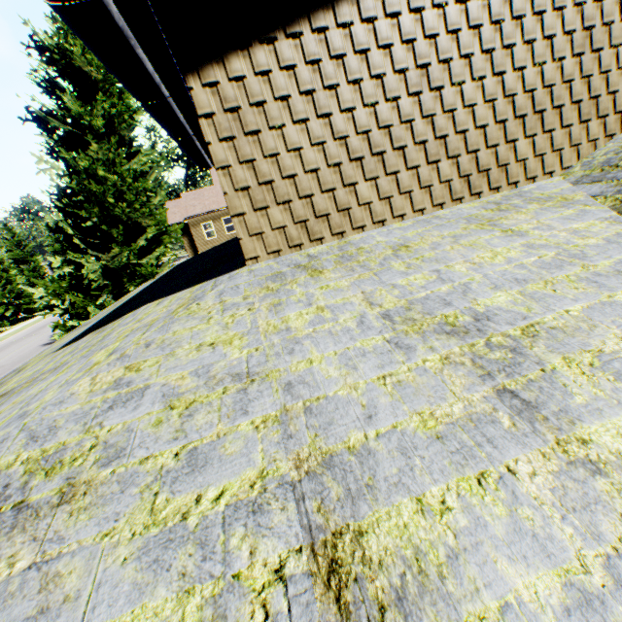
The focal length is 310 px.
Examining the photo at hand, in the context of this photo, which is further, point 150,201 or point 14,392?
point 150,201

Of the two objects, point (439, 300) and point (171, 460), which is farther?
point (439, 300)

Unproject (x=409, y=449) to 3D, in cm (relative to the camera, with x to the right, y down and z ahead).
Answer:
(50, 70, 157)

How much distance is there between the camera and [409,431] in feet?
5.41

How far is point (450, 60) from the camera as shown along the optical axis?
409 cm

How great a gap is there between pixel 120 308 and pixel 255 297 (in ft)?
19.5

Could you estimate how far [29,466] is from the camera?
6.57 ft

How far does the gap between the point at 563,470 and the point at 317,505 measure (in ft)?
3.55

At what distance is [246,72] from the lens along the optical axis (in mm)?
3670

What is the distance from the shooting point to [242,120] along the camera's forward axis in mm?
3803

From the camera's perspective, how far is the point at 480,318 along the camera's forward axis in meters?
2.32

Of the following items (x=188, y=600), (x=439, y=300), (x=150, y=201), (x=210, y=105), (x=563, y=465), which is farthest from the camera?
(x=150, y=201)

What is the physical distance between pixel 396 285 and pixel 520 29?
4185 mm

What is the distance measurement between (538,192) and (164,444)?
5422mm

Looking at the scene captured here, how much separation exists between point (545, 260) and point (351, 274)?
1.79 meters

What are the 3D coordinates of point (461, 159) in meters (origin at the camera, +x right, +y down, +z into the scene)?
(2.17, -2.18, 4.49)

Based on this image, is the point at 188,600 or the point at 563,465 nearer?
the point at 188,600

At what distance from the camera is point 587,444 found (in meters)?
1.41

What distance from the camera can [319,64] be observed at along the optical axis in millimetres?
3799

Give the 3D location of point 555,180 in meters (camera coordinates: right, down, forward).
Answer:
(3.71, -1.98, 4.72)

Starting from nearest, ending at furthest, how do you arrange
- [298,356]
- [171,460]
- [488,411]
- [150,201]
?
[488,411]
[171,460]
[298,356]
[150,201]

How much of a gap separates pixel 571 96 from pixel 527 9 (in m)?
1.36

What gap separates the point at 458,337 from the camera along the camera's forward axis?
86.4 inches
